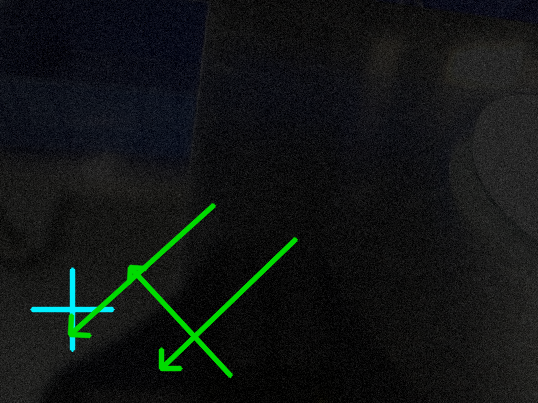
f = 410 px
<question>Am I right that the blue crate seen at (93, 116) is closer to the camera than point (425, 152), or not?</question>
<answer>No</answer>
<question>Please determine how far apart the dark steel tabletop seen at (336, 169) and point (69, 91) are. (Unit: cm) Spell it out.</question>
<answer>Fifty-three centimetres</answer>
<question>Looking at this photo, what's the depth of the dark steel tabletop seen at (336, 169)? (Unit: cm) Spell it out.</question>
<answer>Thirty-two centimetres</answer>
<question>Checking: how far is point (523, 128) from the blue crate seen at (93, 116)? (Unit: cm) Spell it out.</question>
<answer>Sixty-four centimetres</answer>
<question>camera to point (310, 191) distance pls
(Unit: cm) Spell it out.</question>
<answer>Thirty centimetres</answer>
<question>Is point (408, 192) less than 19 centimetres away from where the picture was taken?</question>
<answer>No</answer>
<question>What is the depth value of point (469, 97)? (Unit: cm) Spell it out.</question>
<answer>Forty centimetres</answer>
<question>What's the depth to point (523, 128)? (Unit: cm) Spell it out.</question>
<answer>Thirty-seven centimetres</answer>
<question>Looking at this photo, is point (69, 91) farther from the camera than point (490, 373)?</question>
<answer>Yes</answer>
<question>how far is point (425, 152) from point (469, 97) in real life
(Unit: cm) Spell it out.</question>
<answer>Ten centimetres</answer>
